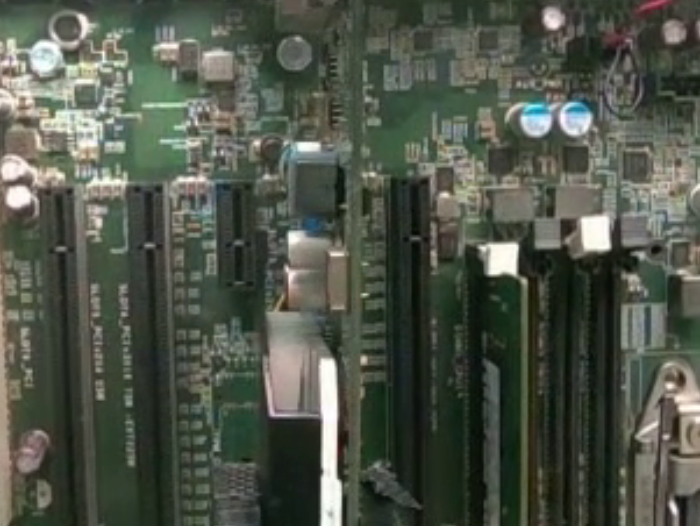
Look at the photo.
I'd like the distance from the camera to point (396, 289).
22.3cm

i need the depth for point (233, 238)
21.6cm

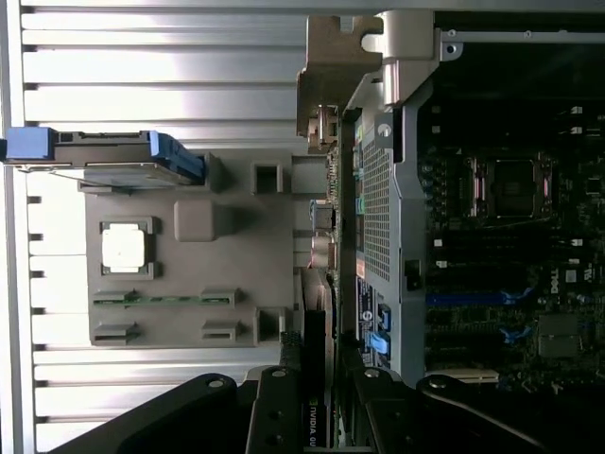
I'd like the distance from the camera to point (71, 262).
39.8cm

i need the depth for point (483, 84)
34.3cm

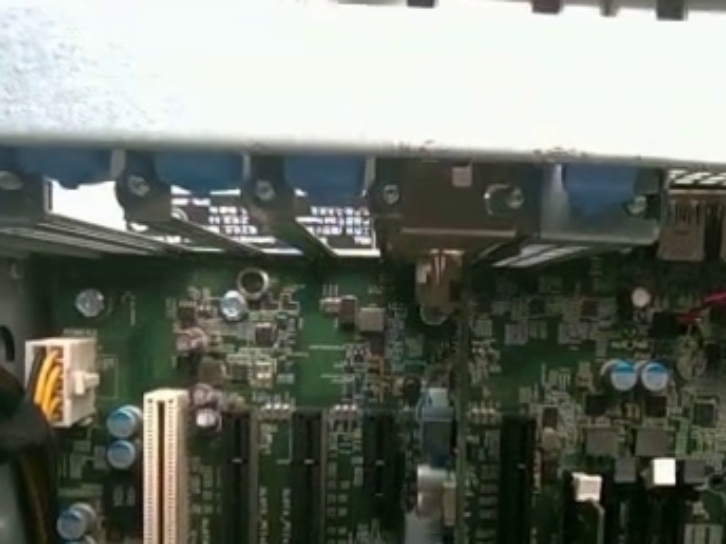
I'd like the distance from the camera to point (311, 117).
9.8cm

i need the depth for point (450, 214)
13.7cm

